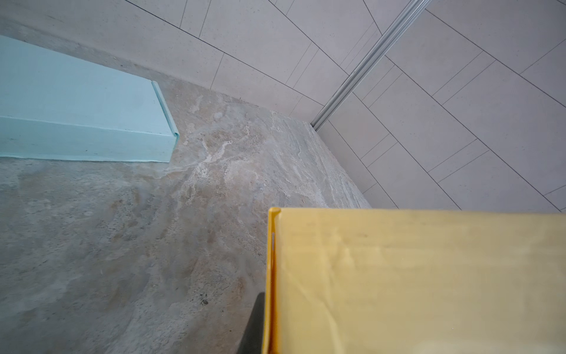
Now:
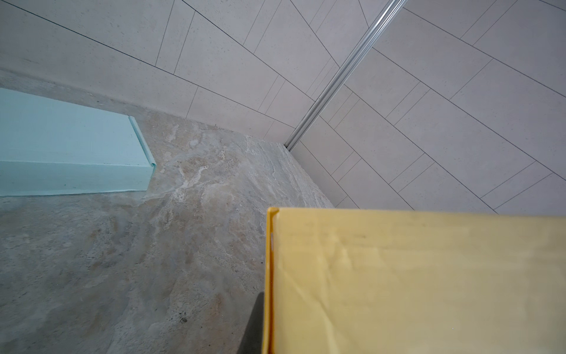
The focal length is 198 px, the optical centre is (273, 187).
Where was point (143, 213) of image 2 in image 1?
[165, 186]
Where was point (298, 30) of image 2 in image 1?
out of view
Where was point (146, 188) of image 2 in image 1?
[168, 159]
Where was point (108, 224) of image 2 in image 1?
[130, 195]
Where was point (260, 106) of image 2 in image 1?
[288, 79]
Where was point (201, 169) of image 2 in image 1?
[225, 144]
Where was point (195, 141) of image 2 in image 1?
[220, 113]
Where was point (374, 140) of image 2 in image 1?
[415, 122]
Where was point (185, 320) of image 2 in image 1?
[206, 302]
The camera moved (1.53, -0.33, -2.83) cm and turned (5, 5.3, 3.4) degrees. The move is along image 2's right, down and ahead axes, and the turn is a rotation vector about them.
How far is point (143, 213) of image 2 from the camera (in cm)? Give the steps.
Same point in image 1: (165, 186)
Lens distortion: small
Without the rotation = (165, 186) rotated by (-5, -5.3, -3.4) degrees = (140, 211)
Parallax in x = 140 - 143 = -3 px, too small to triangulate
Depth by eye: about 25.6 cm
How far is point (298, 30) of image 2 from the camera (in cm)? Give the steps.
Same point in image 1: out of view, so can't triangulate
Depth by eye: about 52.8 cm
